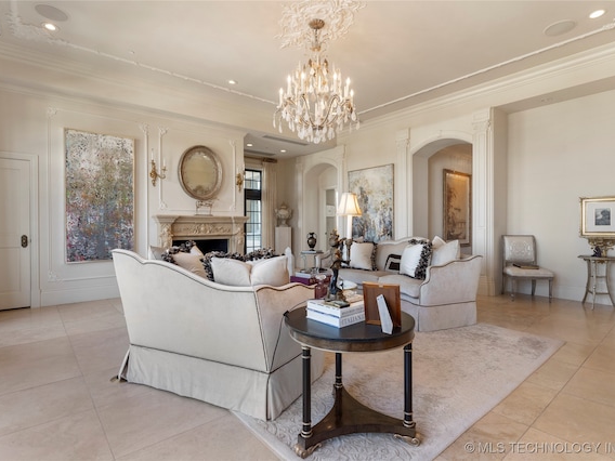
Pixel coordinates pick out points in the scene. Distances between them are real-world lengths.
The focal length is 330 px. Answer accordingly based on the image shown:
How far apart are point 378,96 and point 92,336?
18.1 feet

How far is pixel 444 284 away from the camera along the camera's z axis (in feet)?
12.0

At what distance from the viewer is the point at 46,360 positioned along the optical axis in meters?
2.91

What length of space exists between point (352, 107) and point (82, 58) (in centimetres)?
382

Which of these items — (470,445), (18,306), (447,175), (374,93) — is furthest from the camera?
(447,175)

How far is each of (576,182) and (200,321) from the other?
5.72 m

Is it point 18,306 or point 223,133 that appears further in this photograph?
point 223,133

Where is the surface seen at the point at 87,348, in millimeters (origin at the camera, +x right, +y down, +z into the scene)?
(-2087, 1125, 3185)

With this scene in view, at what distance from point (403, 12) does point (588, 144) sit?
11.9 ft

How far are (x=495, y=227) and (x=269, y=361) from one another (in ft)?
15.8

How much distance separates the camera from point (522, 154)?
5488mm

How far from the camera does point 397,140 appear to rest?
21.9 feet

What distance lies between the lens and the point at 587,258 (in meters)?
4.50

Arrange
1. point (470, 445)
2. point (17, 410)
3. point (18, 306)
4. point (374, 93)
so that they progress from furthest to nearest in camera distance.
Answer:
point (374, 93) → point (18, 306) → point (17, 410) → point (470, 445)

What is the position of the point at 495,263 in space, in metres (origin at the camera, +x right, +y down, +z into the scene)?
(3.11, 0.55, 5.36)

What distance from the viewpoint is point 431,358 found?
9.47 ft

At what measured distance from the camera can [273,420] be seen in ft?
6.48

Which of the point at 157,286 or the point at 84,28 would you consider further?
the point at 84,28

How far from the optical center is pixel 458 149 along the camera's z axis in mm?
7852

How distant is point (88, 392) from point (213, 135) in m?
5.05

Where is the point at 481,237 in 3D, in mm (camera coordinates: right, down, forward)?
(2912, 117, 5434)

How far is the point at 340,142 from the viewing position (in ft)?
26.1
